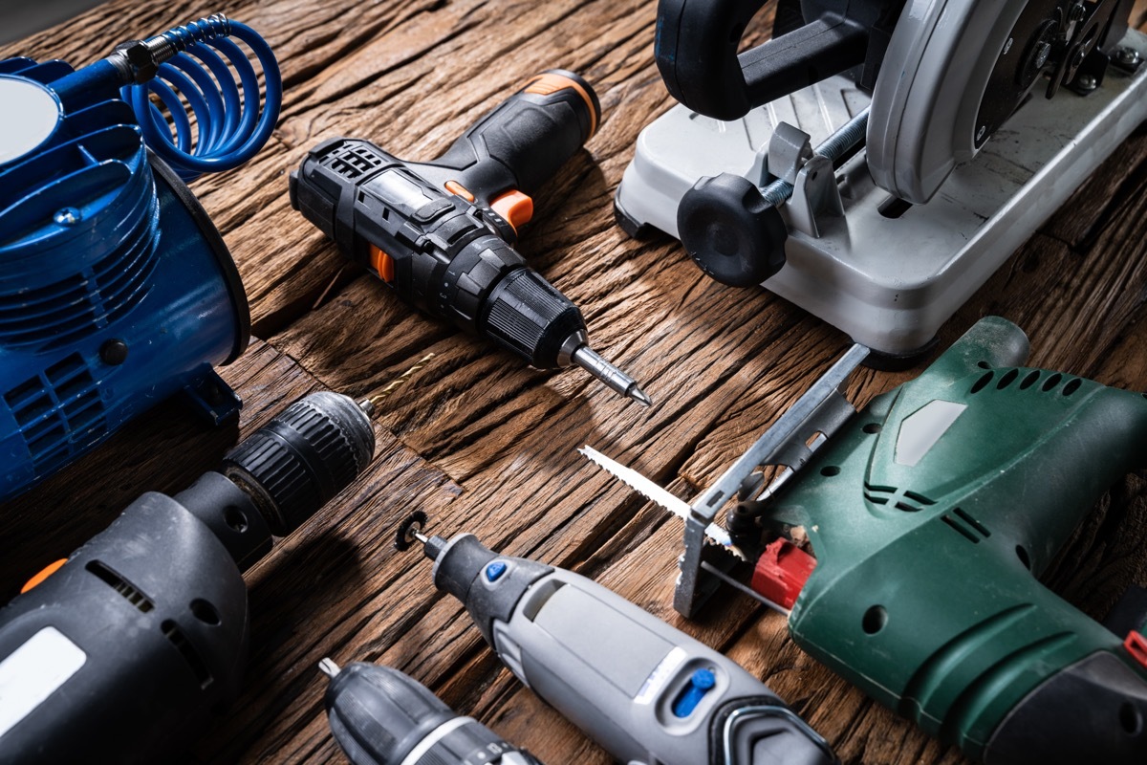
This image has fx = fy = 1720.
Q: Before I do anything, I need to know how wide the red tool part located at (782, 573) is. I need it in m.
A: Roughly 0.029 metres.
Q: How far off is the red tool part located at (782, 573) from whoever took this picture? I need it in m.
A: Roughly 0.857 metres.
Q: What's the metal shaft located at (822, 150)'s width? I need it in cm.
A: Roughly 1.3 centimetres.
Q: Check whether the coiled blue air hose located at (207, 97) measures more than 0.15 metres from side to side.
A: No.
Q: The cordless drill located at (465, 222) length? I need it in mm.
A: Roughly 236 millimetres.
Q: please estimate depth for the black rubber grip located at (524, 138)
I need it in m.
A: Roughly 1.040 metres.
